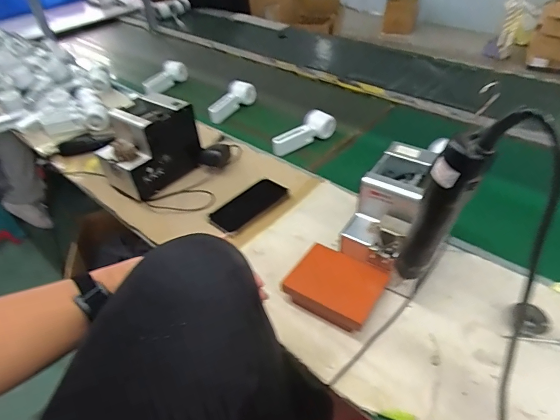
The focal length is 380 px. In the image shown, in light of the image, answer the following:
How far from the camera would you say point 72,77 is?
1363mm

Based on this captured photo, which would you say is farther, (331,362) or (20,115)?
(20,115)

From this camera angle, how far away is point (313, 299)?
0.54 meters

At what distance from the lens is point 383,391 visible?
1.536ft

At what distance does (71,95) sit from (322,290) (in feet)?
3.67

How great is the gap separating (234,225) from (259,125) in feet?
1.57

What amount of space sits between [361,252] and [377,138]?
1.497 ft

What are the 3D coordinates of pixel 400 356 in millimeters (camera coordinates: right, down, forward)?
(159, 195, 500)

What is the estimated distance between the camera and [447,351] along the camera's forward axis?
504 millimetres

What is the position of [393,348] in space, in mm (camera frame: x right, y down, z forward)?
(153, 187, 508)

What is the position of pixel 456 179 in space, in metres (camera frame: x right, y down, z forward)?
(0.139, -0.024, 0.301)

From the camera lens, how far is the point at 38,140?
1149 mm

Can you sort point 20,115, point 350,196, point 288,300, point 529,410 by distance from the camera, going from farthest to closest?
point 20,115
point 350,196
point 288,300
point 529,410

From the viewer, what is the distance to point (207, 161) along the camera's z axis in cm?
87.0

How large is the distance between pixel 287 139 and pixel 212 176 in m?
0.20

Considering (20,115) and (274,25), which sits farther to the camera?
(274,25)

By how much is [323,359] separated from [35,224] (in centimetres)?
223.9

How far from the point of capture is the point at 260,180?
82.9cm

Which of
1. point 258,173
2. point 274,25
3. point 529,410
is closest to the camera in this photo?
point 529,410

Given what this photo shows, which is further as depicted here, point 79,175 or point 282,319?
point 79,175

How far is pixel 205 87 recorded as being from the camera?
1413 millimetres

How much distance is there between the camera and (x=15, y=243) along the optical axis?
213.9cm

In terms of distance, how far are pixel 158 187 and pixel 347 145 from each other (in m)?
0.46
